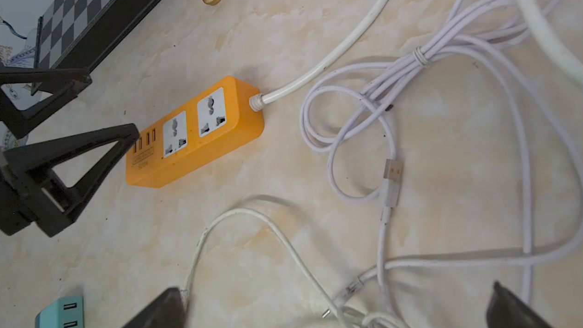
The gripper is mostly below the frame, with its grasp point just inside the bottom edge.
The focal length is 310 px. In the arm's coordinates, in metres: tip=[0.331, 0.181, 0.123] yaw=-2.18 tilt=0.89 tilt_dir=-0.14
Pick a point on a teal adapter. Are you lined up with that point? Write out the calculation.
Teal adapter: at (60, 318)
Going straight down, the gripper lands at: (425, 275)
Offset right in the picture ≈ -0.390 m
Offset up in the picture ≈ -0.062 m
Picture right, in the arm's axes = (cos(yaw), sin(yaw)) = (cos(-2.18), sin(-2.18)) = (-0.572, -0.820)
Picture up, in the arm's axes = (-sin(yaw), cos(yaw)) = (0.820, -0.572)
Move = offset right * picture right + offset up * picture up = -0.390 * (-0.572, -0.820) + (-0.062) * (0.820, -0.572) = (0.172, 0.355) m
Target = tip + move = (0.331, 0.181) + (0.172, 0.355) = (0.503, 0.536) m
Length of the move = sqrt(0.172^2 + 0.355^2) = 0.394 m
Lined up (within 0.02 m)? 0.394 >= 0.02, so no
